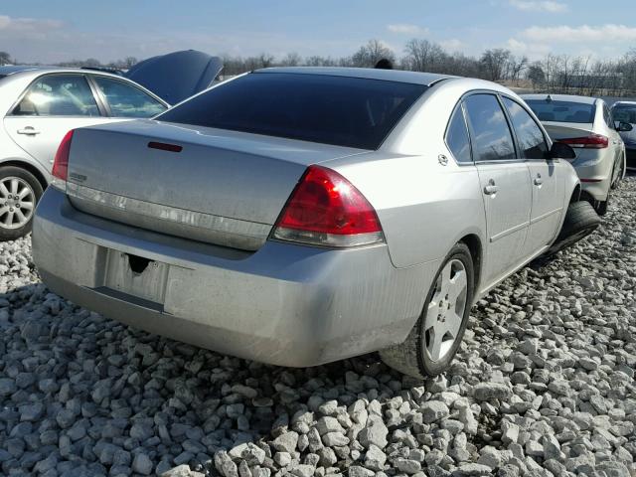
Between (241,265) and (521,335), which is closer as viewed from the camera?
(241,265)

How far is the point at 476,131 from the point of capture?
138 inches

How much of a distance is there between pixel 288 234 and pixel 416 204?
0.62 m

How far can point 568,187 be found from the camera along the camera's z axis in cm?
504

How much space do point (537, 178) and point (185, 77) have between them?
28.4ft

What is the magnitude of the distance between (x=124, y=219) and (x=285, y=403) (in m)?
1.06

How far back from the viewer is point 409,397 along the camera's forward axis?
9.87ft

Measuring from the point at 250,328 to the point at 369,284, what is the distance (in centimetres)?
47

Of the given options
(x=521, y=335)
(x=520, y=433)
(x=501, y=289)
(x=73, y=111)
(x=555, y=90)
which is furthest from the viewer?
(x=555, y=90)

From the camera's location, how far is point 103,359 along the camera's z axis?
10.5ft

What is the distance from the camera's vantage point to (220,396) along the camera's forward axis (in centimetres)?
289

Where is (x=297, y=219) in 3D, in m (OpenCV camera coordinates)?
(-0.07, -0.07, 2.33)

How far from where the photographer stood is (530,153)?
13.9 feet

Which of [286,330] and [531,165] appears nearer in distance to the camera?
[286,330]

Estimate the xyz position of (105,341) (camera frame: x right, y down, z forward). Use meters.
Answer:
(-1.12, 0.54, 3.39)

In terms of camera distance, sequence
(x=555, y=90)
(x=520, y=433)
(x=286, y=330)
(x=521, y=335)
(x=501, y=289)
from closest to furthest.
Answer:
(x=286, y=330), (x=520, y=433), (x=521, y=335), (x=501, y=289), (x=555, y=90)

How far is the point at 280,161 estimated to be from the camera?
2.39m

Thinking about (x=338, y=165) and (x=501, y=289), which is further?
(x=501, y=289)

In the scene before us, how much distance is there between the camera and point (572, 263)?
5.74 metres

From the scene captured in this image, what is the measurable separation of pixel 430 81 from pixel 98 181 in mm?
1756

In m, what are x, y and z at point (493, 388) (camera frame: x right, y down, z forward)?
(0.84, 0.72, 3.10)

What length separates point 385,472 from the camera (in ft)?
8.07

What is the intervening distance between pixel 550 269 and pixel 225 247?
3862mm
